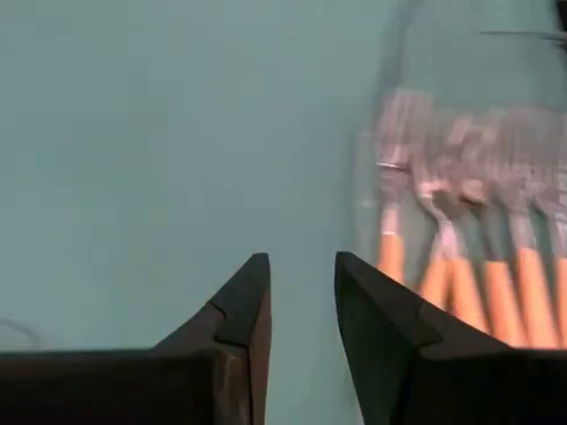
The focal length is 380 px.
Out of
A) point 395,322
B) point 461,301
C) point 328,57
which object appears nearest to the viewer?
point 395,322

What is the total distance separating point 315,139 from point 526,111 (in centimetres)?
14.6

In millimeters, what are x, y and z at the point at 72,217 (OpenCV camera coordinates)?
(-138, 3, 242)

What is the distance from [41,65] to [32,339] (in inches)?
7.20

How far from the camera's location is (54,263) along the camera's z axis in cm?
23.8

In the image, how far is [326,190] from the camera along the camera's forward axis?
258 mm

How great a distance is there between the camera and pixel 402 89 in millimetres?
269

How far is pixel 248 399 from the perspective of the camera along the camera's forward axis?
6.5 centimetres

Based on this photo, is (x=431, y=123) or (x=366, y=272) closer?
(x=366, y=272)

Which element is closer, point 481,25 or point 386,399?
point 386,399

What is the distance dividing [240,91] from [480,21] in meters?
0.178

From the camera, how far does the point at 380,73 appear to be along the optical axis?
0.885ft

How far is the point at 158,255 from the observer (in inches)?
9.61

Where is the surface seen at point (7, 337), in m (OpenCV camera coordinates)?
(-0.175, 0.079, 0.230)

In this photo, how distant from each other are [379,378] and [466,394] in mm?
27

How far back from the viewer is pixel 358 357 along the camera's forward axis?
0.086m

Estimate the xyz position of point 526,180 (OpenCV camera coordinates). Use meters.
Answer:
(0.161, -0.022, 0.263)

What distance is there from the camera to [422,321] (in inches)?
2.68

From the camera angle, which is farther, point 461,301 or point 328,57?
point 328,57

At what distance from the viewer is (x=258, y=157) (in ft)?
0.841

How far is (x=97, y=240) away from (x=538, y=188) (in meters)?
0.293

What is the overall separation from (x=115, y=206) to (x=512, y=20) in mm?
306

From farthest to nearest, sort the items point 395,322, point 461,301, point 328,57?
point 328,57 → point 461,301 → point 395,322
